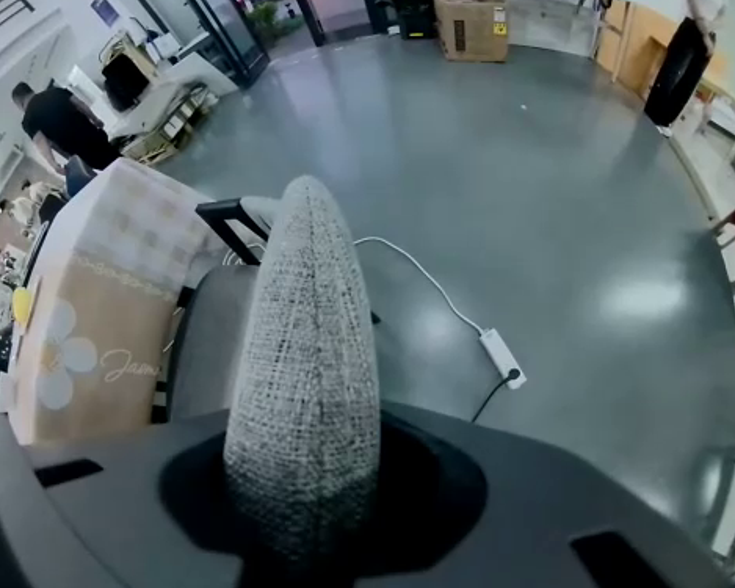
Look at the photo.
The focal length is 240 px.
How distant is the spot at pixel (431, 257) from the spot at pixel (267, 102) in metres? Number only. 2.10
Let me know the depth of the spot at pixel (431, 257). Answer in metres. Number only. 0.90
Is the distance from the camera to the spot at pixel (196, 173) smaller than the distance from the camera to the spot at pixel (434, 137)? Nope
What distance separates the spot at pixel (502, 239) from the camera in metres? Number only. 0.88
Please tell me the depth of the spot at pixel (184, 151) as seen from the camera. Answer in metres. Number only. 1.73
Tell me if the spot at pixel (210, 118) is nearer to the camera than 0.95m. Nope
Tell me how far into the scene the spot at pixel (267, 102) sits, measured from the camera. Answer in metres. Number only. 1.66
